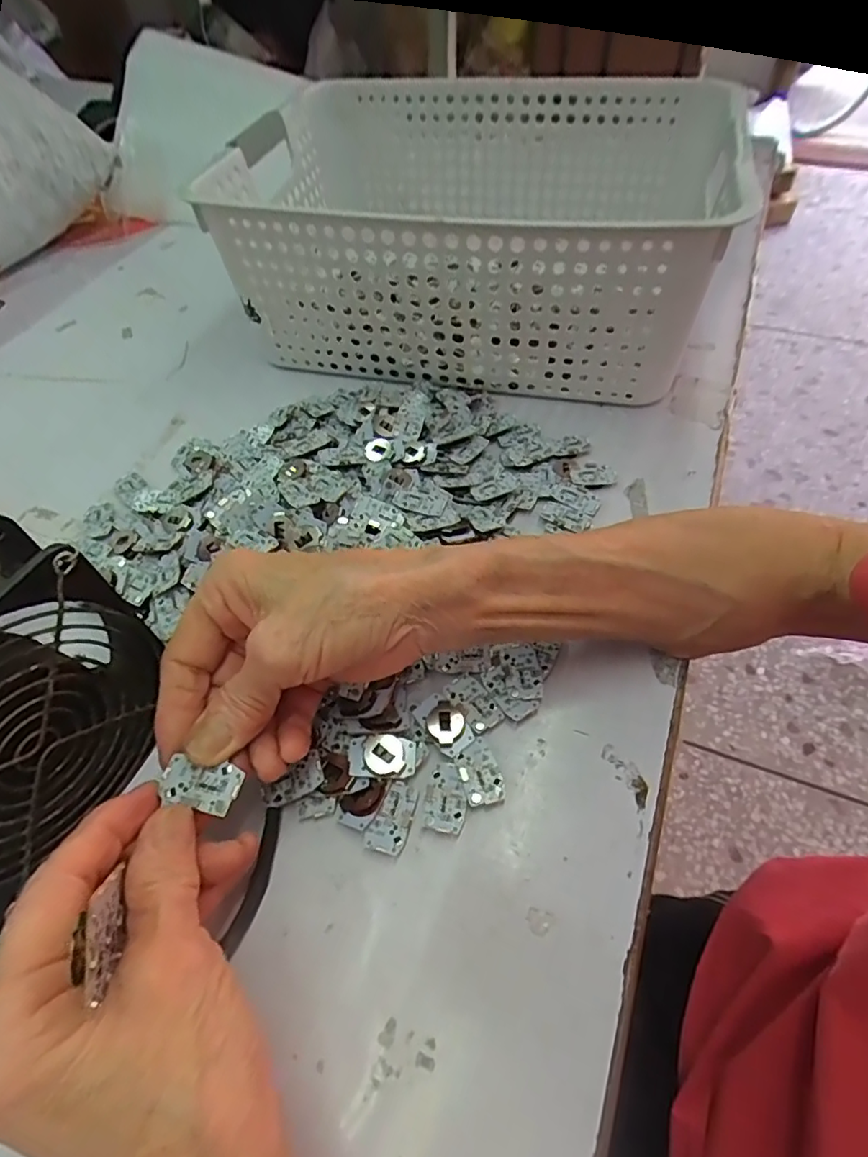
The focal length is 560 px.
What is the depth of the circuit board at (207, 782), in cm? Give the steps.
Edge pixels: (161, 773), (239, 792)
Actual span ~ 3.0 cm
Span in pixels = sqrt((239 - 161)**2 + (792 - 773)**2) = 80 px
Depth = focal length * actual span / span in pixels = 560 * 3.0 / 80 = 21.0 cm
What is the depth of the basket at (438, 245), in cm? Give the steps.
Edge pixels: (185, 194), (760, 191)
Actual span ~ 45.2 cm
Span in pixels = sqrt((760 - 185)**2 + (194 - 191)**2) = 575 px
Depth = focal length * actual span / span in pixels = 560 * 45.2 / 575 = 44.0 cm
